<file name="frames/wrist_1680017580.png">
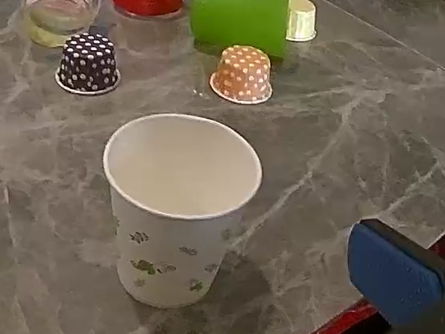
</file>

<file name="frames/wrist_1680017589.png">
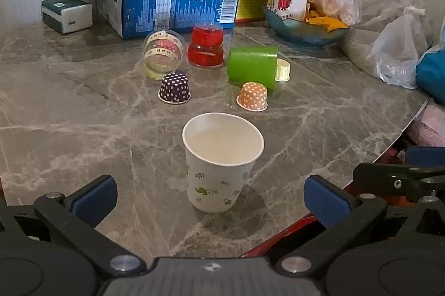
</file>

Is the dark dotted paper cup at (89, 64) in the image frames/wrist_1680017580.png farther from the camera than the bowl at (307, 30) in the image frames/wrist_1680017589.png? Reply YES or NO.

NO.

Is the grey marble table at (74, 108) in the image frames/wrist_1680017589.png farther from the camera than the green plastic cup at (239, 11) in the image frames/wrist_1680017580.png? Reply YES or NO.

NO.

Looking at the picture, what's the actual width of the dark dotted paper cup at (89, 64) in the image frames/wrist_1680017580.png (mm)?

43mm.

